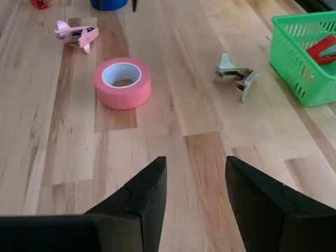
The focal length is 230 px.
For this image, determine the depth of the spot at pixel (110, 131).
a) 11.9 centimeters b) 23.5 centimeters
b) 23.5 centimeters
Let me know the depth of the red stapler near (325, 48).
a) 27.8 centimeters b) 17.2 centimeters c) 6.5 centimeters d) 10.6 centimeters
a) 27.8 centimeters
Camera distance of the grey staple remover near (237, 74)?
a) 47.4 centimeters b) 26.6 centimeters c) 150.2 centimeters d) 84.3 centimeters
b) 26.6 centimeters
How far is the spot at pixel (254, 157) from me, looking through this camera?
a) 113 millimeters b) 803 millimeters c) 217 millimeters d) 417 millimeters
c) 217 millimeters
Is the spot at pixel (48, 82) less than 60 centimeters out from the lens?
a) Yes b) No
a) Yes
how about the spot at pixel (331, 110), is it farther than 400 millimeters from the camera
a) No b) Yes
a) No
